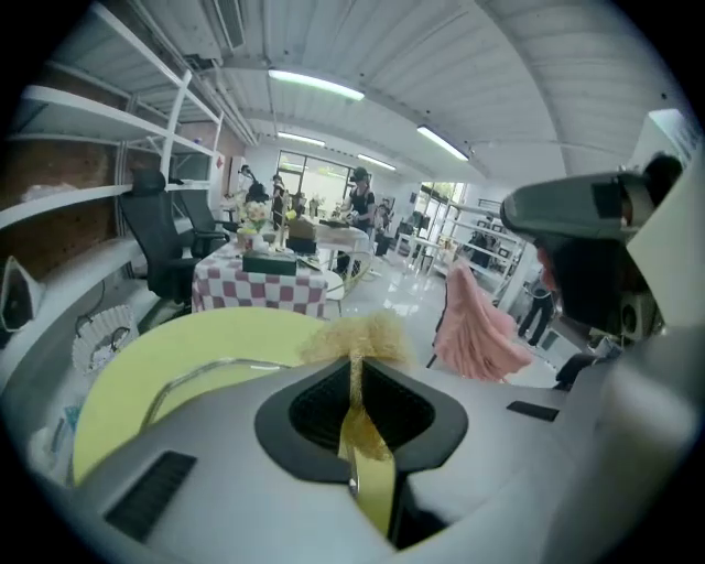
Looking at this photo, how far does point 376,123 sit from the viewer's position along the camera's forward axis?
2.717 m

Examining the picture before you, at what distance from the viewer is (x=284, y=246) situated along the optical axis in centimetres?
108.7

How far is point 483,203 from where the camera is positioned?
3.842m

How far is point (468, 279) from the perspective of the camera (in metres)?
0.806

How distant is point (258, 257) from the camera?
701 millimetres

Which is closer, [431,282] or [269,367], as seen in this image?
[269,367]

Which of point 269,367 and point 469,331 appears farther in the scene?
point 469,331

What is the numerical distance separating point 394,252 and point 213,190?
3.991 m

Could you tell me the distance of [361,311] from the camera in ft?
6.300

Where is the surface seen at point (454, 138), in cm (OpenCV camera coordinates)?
(187.8, -257.9, 228.0)

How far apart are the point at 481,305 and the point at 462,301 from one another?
11.7 centimetres

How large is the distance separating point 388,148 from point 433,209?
7.620 feet

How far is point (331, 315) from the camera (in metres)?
1.651

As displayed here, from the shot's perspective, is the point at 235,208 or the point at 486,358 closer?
the point at 486,358

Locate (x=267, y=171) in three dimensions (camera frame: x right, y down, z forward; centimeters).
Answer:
(-283.0, -346.2, 458.6)

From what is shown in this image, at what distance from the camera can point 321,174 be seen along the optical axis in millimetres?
5111

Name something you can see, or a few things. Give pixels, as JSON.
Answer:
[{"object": "golden scrubber", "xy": [358, 336]}]

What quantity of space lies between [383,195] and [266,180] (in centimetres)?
394.1
